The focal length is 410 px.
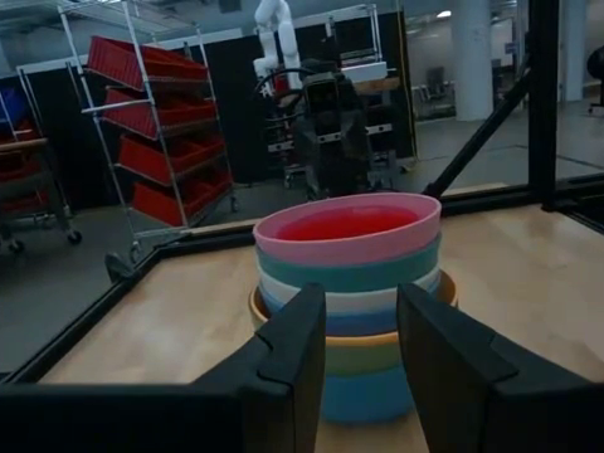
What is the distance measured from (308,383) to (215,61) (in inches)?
164.57

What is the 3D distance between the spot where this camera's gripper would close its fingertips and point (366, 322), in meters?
0.155

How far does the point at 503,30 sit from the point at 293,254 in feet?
18.021

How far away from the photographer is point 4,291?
2883mm

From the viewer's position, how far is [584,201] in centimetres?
71.0

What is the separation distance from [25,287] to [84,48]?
1897mm

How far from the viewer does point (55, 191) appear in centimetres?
371.0

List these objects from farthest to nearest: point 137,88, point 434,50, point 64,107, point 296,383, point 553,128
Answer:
point 434,50 > point 64,107 > point 137,88 > point 553,128 > point 296,383

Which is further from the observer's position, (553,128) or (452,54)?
(452,54)

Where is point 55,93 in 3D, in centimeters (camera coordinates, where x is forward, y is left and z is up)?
(402.0, 233.5, 126.3)

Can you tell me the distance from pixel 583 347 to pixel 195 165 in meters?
3.123

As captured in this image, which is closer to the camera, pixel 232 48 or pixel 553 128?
pixel 553 128

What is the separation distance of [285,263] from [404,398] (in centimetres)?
12.4

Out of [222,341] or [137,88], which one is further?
[137,88]

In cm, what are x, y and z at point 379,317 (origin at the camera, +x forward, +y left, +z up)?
(25.6, -4.9, -5.8)

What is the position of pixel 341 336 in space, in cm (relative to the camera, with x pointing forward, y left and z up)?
(25.8, -2.5, -7.0)

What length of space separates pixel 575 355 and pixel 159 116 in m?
2.886

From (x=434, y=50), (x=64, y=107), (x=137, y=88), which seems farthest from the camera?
(x=434, y=50)

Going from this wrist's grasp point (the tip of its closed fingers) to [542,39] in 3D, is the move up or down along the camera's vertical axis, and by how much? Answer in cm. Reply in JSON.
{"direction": "up", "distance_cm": 30.1}

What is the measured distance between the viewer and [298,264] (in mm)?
259

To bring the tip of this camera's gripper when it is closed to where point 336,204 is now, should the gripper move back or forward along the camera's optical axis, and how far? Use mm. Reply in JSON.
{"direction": "forward", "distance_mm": 250}

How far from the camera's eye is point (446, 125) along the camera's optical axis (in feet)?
16.525

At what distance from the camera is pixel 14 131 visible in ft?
12.939

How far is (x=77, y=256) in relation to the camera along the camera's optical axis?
3.374m

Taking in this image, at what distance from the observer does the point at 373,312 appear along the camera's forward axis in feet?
0.837

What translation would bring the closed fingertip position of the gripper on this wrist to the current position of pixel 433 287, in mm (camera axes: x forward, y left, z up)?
(165, -73, -22)

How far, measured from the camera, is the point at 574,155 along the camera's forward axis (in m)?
3.355
